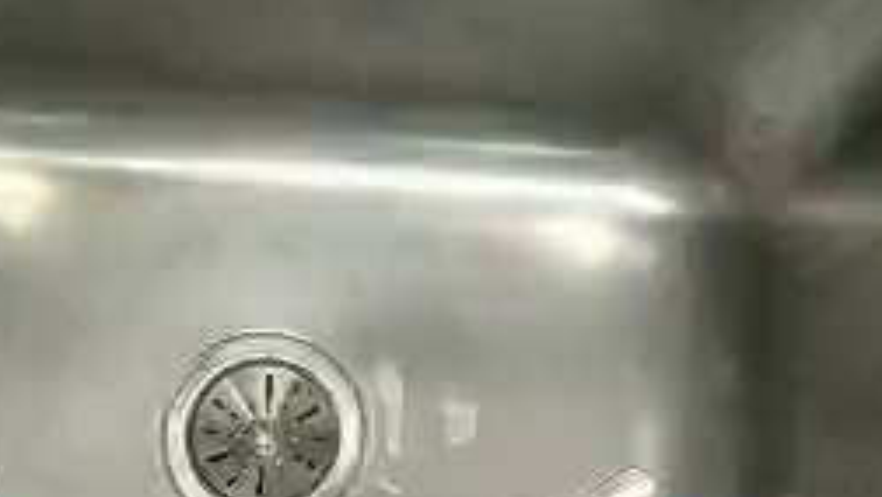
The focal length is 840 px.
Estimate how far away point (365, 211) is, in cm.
47.9
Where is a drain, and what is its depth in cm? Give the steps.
Location: (260, 428)
Endpoints: (166, 434), (362, 434)
Span in pixels = 362 - 166 = 196 px
Actual span ≈ 10.9 cm
Distance = focal length · actual span / span in pixels = 840 · 10.9 / 196 = 46.7 cm
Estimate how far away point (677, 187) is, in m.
0.460
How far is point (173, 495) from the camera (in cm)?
45.6
